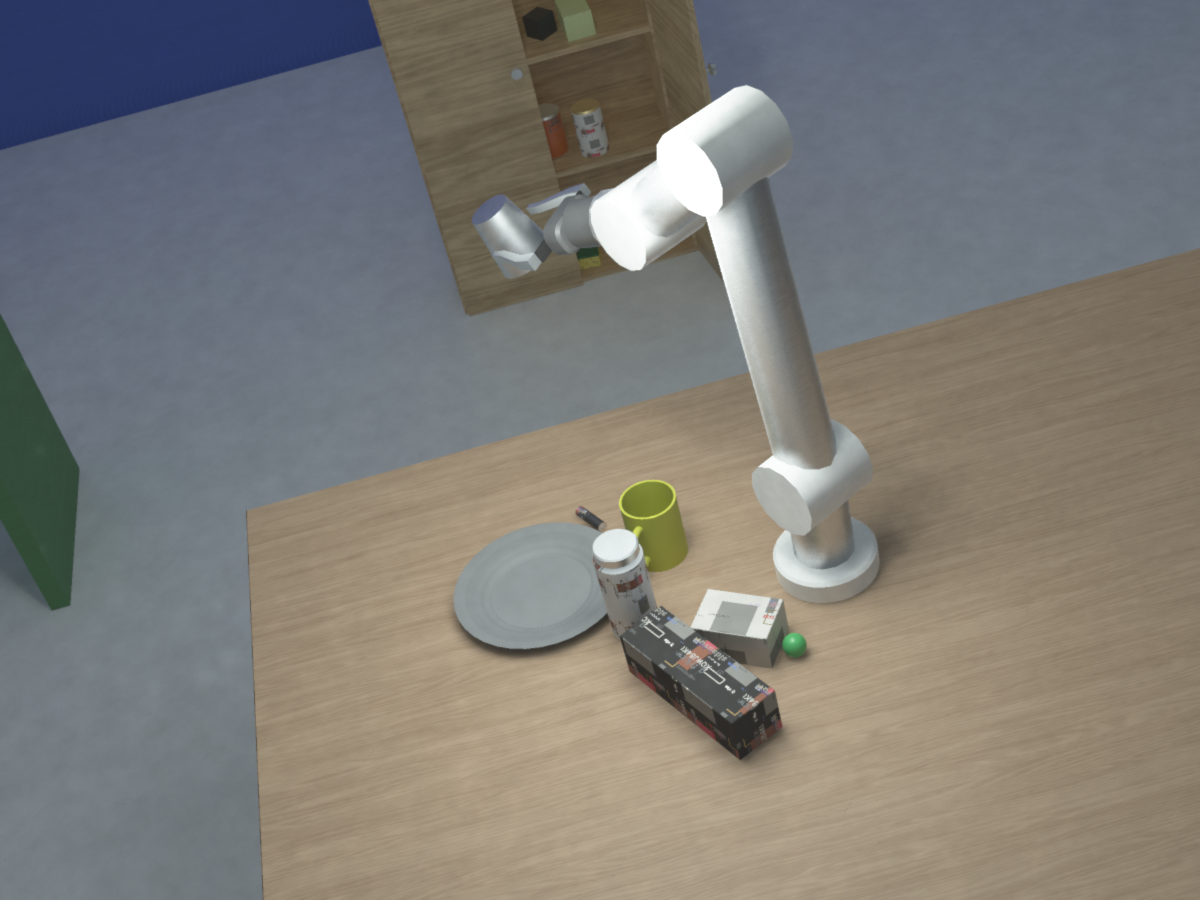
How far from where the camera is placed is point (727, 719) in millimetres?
2068

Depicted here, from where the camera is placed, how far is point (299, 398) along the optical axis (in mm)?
4253

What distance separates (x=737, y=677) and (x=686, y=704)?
74mm

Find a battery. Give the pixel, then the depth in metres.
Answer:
(590, 518), 2.446 metres

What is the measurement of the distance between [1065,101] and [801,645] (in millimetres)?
2750

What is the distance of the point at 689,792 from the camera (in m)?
2.083

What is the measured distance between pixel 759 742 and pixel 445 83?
2.240 m

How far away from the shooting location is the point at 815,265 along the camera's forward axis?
4238 millimetres

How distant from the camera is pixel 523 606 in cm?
235.9

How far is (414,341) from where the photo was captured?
4.332 meters

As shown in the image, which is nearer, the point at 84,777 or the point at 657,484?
the point at 657,484

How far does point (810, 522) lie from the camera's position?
216.3cm

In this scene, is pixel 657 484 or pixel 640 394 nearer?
pixel 657 484

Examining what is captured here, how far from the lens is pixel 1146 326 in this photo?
8.312ft

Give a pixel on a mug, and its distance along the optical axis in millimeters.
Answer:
(655, 523), 2309 millimeters

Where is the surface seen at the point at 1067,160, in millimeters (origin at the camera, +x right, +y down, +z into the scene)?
(1102, -682, 4352)

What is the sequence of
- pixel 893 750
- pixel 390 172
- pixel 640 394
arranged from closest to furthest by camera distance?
pixel 893 750 → pixel 640 394 → pixel 390 172

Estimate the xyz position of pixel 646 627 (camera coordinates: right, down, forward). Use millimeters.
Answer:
(55, 212, 2201)

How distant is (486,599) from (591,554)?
148 mm
